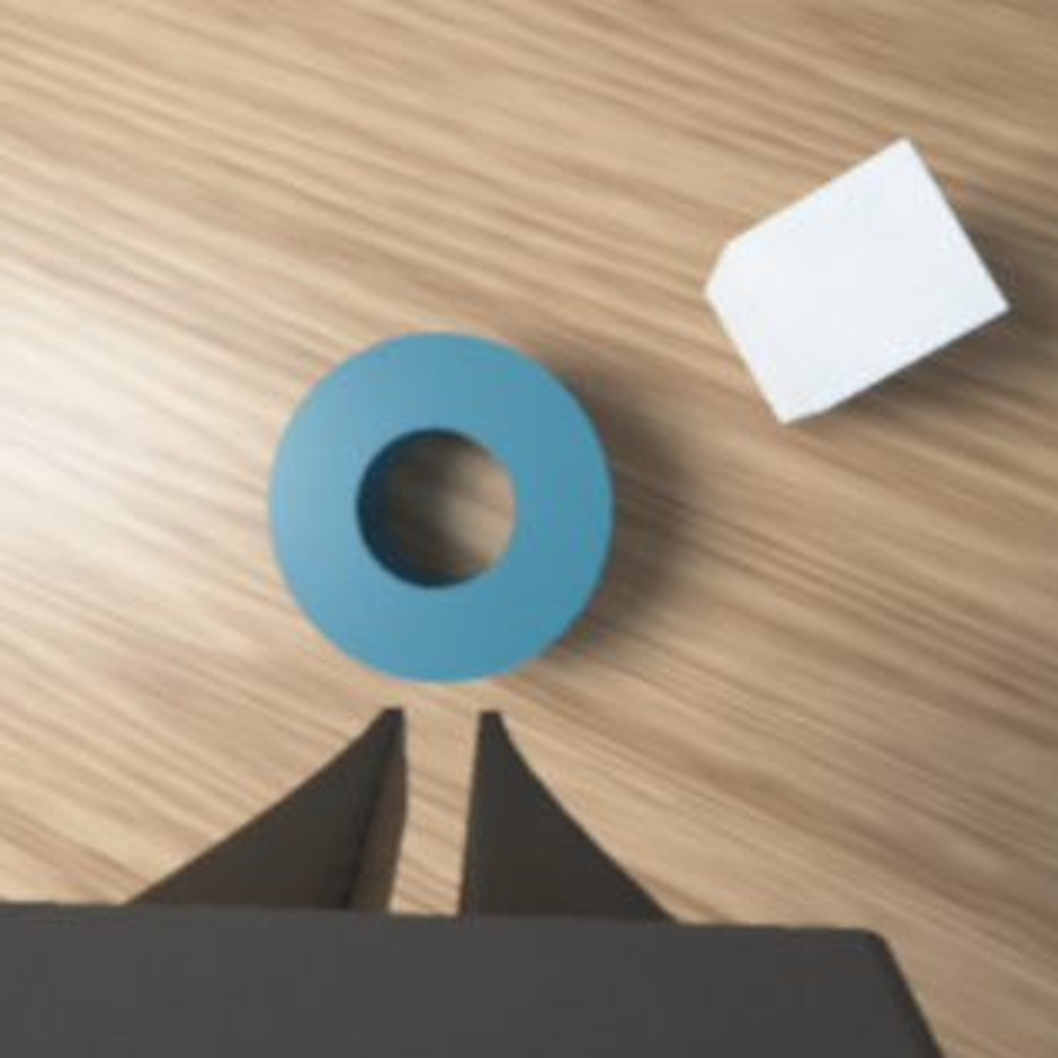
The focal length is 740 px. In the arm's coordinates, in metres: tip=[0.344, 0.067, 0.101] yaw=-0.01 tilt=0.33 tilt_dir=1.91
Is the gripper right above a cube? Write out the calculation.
Cube: pixel (848, 286)
Where the gripper would land: (499, 664)
Offset right in the picture ≈ 0.058 m
Offset up in the picture ≈ 0.070 m
Picture right, in the arm's axes = (cos(yaw), sin(yaw)) = (cos(-0.01), sin(-0.01)) = (1.000, -0.010)
Picture up, in the arm's axes = (-sin(yaw), cos(yaw)) = (0.010, 1.000)
Move = offset right · picture right + offset up · picture up = 0.058 · (1.000, -0.010) + 0.070 · (0.010, 1.000) = (0.059, 0.069) m
New position = tip + move = (0.344, 0.067) + (0.059, 0.069) = (0.403, 0.136) m
Distance to move = √(0.059² + 0.069²) = 0.091 m
Lined up (within 0.02 m)? 0.091 ≥ 0.02, so no
